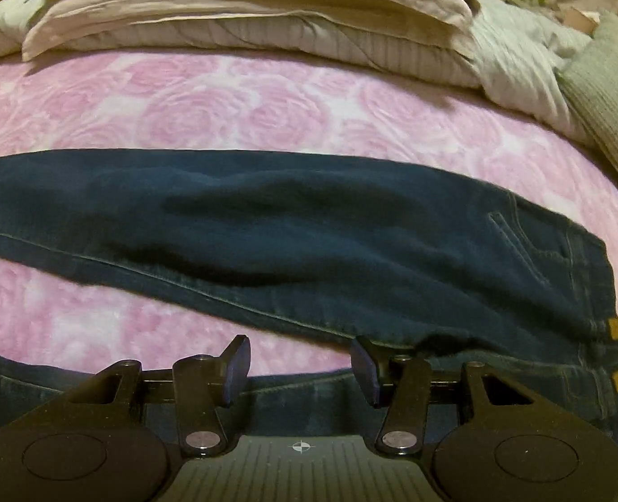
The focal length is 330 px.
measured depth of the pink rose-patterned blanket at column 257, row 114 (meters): 0.348
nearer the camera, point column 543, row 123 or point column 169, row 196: point column 169, row 196
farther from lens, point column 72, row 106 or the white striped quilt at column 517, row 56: white striped quilt at column 517, row 56
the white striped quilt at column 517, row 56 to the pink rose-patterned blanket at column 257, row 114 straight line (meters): 0.440
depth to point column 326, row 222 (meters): 0.255
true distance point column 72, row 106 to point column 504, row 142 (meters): 0.587
